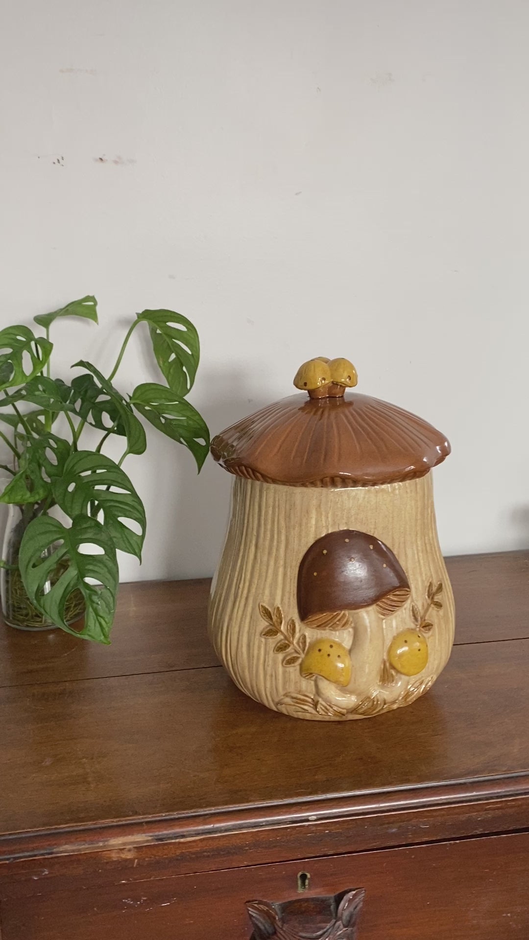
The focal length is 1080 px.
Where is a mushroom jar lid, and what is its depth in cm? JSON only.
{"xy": [329, 435], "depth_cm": 82.7}
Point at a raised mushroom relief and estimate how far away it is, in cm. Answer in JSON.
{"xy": [360, 618], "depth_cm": 82.7}
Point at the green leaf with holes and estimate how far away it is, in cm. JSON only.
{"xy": [75, 575], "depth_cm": 84.2}
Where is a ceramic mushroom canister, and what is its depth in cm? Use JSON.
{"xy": [330, 552], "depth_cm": 82.9}
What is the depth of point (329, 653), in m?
0.823
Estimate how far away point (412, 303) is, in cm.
113.6
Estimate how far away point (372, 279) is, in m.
1.122
